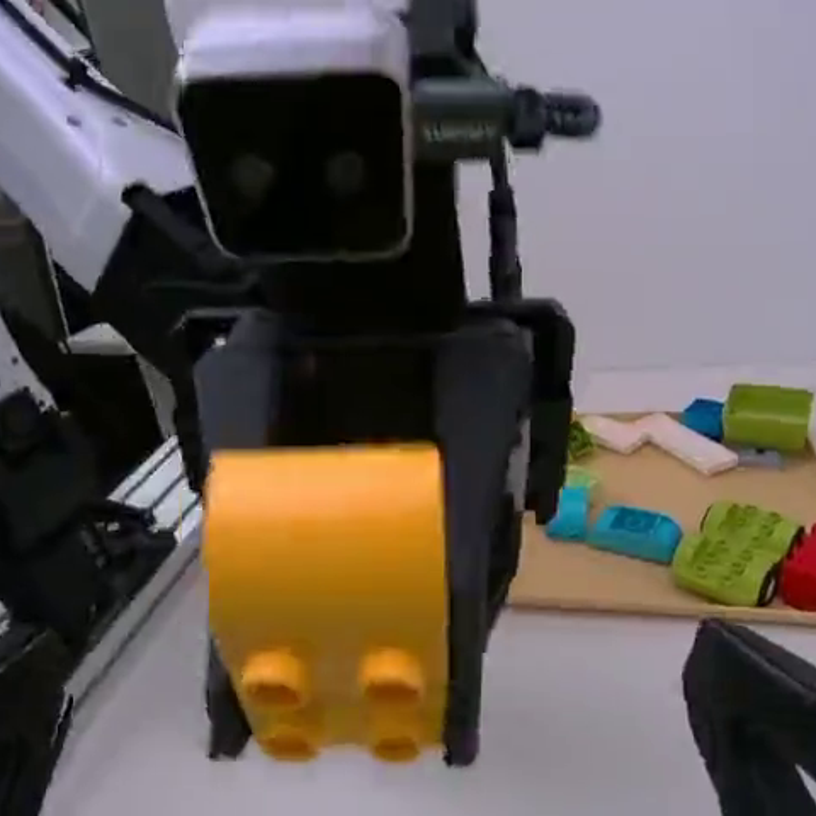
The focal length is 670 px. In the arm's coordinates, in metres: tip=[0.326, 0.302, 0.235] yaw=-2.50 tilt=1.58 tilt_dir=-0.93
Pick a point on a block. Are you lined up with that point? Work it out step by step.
Block: at (327, 587)
Spot straight below the gripper: (379, 660)
Offset right in the picture ≈ -0.004 m
Offset up in the picture ≈ -0.004 m
Picture right, in the arm's axes = (cos(yaw), sin(yaw)) = (cos(-2.50), sin(-2.50)) = (-0.801, -0.598)
Picture up, in the arm's axes = (-sin(yaw), cos(yaw)) = (0.598, -0.801)
Move = offset right * picture right + offset up * picture up = -0.004 * (-0.801, -0.598) + (-0.004) * (0.598, -0.801) = (0.001, 0.006) m
Goal = tip + move = (0.326, 0.302) + (0.001, 0.006) = (0.327, 0.308) m
Distance to move = sqrt(0.001^2 + 0.006^2) = 0.006 m
Lined up (within 0.02 m)? 0.006 < 0.02, so yes
